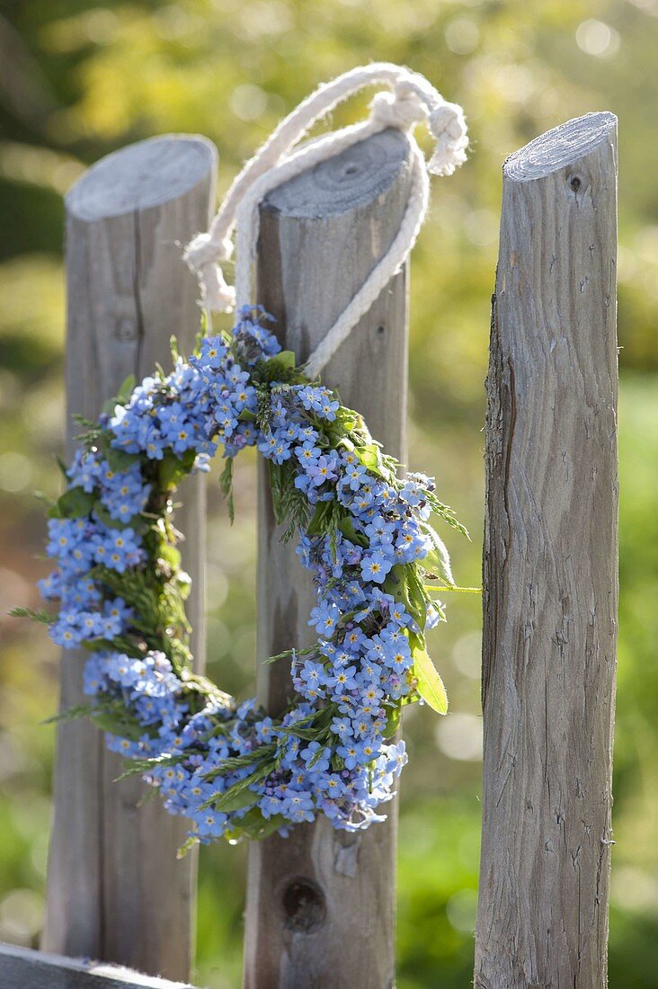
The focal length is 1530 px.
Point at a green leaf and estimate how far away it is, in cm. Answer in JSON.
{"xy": [429, 681], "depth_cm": 55.3}
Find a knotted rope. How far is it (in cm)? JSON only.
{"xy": [310, 155], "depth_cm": 60.2}
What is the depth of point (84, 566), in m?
0.630
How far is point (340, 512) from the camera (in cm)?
55.1
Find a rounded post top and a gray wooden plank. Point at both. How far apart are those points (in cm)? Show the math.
Rounded post top: pixel (143, 176), depth ~ 69.6 cm
Gray wooden plank: pixel (102, 349), depth ~ 69.2 cm
Offset across the image ~ 8.1 cm
Depth offset = 69.6 - 69.2 = 0.4 cm
Total distance = sqrt(offset across the image**2 + depth offset**2) = sqrt(8.1**2 + 0.4**2) = 8.1 cm
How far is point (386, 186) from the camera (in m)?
0.584
